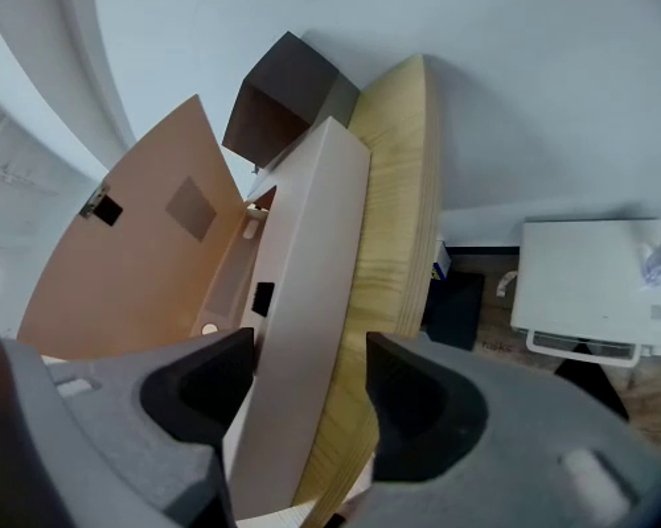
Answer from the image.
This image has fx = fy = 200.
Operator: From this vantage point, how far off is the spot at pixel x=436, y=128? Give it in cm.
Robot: Around 15.2 cm.
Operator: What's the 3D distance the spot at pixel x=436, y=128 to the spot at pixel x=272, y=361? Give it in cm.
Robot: About 22.6 cm, straight-line.
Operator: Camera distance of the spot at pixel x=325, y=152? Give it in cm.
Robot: The camera is 11.9 cm from the spot at pixel x=325, y=152.
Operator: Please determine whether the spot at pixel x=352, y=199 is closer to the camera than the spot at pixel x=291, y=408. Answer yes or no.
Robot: no
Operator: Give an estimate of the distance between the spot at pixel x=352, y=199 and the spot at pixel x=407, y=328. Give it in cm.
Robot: Roughly 10.1 cm.
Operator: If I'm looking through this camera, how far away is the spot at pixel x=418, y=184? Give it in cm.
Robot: The spot at pixel x=418, y=184 sits about 12.9 cm away.
